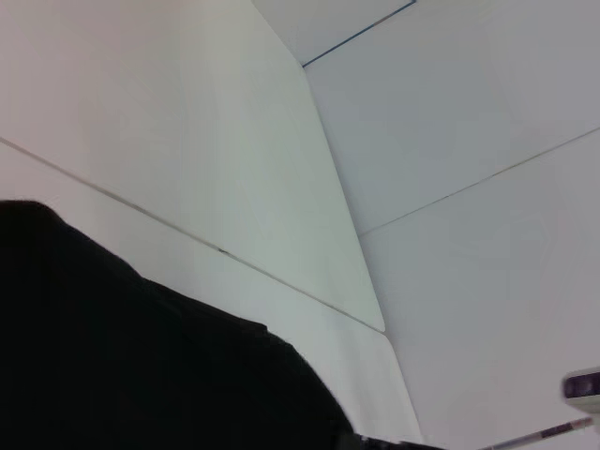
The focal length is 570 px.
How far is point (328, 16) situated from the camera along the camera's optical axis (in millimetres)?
1049

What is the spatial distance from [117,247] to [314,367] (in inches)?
11.02

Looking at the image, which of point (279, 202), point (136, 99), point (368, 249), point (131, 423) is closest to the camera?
point (131, 423)

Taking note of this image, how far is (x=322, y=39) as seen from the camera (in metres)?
1.091

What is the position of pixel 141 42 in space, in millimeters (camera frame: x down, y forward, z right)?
(-176, 544, -144)

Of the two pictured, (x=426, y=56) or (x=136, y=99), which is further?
(x=426, y=56)

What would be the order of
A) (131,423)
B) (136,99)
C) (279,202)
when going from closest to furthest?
(131,423) → (136,99) → (279,202)

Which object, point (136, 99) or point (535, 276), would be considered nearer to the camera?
point (136, 99)

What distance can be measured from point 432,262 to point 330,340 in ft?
0.972

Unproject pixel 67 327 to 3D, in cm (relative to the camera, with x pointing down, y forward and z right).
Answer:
(5.4, 31.4, -12.3)

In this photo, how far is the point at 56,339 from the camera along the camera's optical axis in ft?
0.993

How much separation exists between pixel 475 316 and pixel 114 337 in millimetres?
621

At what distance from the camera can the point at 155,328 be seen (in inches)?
14.75

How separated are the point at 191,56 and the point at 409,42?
1.704 ft

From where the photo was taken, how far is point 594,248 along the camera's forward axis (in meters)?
0.784

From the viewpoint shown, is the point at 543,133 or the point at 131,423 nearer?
the point at 131,423

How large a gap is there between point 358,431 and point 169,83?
1.364ft

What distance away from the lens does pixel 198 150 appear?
557mm

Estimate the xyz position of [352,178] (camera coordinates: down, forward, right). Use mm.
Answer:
(-88, 1010, 104)

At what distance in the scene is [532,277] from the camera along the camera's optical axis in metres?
0.811

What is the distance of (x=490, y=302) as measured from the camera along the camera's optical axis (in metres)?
0.830

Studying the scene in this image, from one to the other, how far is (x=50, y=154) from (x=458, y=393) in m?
0.660

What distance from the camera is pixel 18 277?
298 mm
